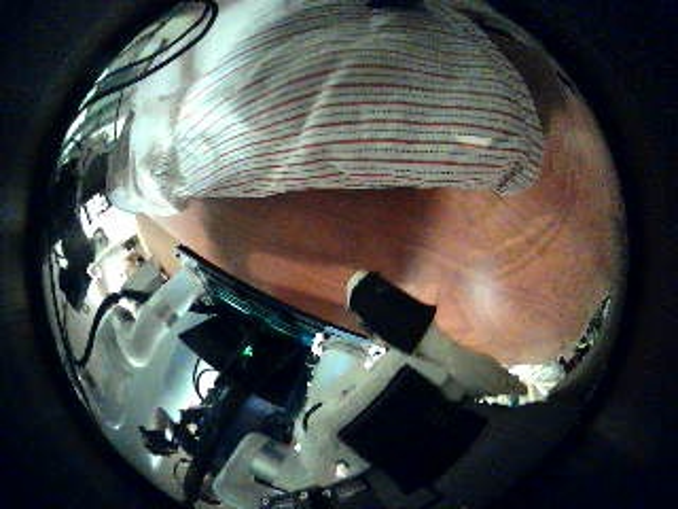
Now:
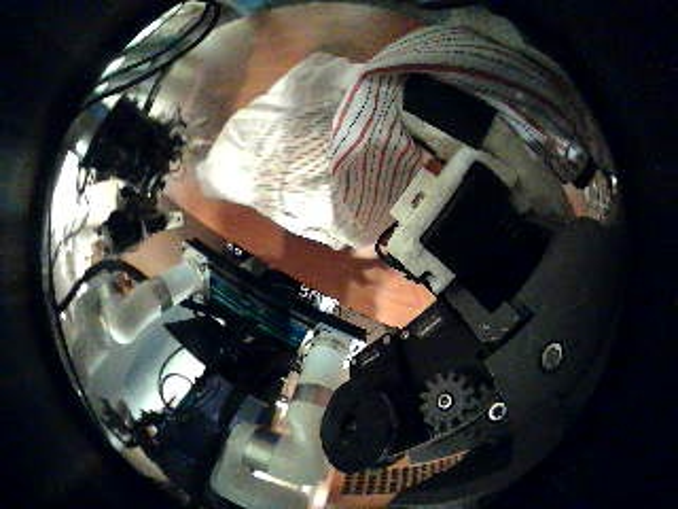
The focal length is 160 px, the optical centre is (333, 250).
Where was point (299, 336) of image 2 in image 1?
[309, 336]
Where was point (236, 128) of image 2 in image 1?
[145, 117]
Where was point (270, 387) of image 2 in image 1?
[287, 385]
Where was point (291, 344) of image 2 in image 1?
[303, 342]
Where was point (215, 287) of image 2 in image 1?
[215, 288]
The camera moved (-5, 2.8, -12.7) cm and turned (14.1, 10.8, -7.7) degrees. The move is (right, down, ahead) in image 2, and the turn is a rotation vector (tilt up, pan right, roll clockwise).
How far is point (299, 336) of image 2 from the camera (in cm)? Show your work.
Match in image 1: (309, 336)
Lens distortion: too large to triangulate
Depth: about 38.5 cm
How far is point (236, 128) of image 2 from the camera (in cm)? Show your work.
Match in image 1: (145, 117)
Lens distortion: too large to triangulate
Depth: about 18.6 cm
